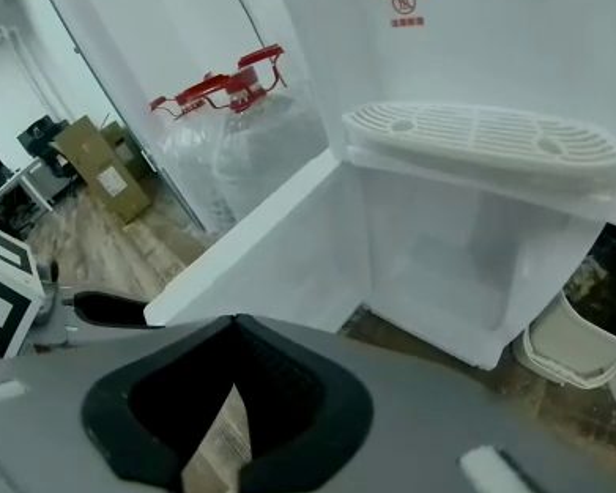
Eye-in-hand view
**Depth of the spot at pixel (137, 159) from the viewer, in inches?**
around 61.8 inches

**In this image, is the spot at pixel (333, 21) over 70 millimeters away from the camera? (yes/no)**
yes

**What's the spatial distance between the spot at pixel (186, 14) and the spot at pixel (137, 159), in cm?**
around 161.3 centimeters

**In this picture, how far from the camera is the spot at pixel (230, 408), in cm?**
around 48.7 centimeters

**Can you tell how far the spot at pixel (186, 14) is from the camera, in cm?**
around 40.8 centimeters

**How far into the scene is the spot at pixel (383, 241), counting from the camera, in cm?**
around 38.9 centimeters

